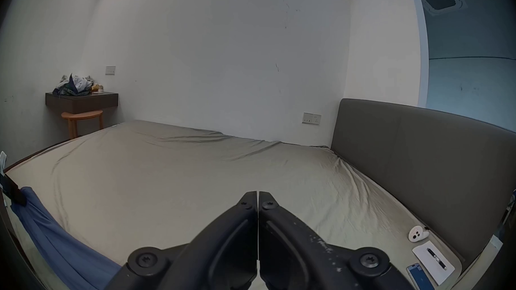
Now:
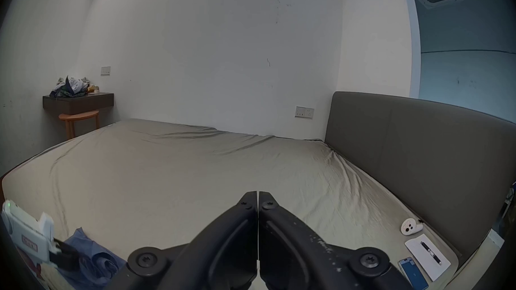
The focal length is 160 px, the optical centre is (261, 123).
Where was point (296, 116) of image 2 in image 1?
[303, 122]
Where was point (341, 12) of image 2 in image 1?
[349, 18]
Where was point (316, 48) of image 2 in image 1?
[325, 54]
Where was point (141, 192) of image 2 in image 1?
[148, 198]
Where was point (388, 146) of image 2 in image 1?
[396, 154]
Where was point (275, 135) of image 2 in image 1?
[282, 141]
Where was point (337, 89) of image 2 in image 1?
[344, 96]
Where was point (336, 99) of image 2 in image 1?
[343, 106]
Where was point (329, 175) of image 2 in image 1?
[337, 183]
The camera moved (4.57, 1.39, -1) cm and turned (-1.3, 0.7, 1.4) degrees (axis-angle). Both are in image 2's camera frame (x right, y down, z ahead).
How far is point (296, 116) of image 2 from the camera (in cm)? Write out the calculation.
In image 1: (303, 122)
Lens distortion: small
Without the rotation = (303, 122) rotated by (1.3, -0.7, -1.4) degrees = (301, 117)
Shift in x = 301 - 296 = 5 px, too small to triangulate
Estimated depth: about 146.6 cm
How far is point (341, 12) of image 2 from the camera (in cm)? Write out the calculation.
In image 1: (349, 18)
Lens distortion: too large to triangulate
Estimated depth: about 127.7 cm
